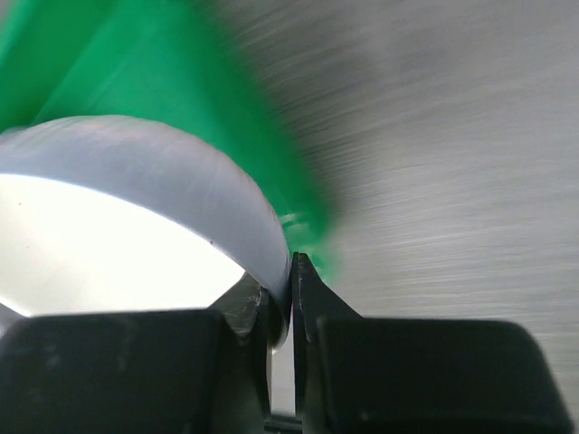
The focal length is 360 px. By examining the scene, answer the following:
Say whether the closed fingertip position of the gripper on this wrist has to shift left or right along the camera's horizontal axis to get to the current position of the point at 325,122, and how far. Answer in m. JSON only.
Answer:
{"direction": "right", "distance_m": 0.025}

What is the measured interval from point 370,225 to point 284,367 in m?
0.195

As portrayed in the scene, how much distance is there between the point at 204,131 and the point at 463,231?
0.198 m

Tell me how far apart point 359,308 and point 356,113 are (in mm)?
156

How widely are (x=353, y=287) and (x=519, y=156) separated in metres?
0.148

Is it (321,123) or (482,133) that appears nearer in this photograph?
(482,133)

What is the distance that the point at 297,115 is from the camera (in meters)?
0.237

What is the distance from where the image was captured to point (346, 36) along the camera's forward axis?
205 millimetres

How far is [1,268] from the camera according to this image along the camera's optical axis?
0.439 ft

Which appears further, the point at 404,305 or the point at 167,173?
the point at 404,305

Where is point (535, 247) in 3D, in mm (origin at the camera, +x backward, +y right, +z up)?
(-215, 150, -19)

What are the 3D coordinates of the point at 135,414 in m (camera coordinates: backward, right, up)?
(-0.029, -0.013, -0.017)

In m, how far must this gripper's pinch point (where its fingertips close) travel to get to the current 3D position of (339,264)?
0.136

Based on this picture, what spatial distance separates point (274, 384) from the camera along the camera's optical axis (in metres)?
0.382

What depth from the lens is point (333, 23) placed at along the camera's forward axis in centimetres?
20.4

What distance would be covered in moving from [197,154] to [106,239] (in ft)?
0.243

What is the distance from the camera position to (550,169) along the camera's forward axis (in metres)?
0.194

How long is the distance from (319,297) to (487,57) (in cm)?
16.6

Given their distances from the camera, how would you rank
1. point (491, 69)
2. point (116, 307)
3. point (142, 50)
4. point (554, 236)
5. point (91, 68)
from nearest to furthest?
point (116, 307) < point (491, 69) < point (554, 236) < point (142, 50) < point (91, 68)

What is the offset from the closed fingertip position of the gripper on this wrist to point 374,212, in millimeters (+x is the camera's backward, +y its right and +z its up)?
(-97, 61, 21)

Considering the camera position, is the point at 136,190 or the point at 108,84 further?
the point at 108,84

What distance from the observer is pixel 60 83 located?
0.302 meters

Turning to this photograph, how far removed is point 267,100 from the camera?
24.1 cm

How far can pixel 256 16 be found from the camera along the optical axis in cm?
21.9

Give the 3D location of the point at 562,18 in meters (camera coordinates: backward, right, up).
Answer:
(-0.166, 0.128, 0.093)

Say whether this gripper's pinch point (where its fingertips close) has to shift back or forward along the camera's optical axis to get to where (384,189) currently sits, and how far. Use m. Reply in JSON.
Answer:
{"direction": "forward", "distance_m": 0.088}

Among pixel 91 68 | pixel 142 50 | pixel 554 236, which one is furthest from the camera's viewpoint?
pixel 91 68
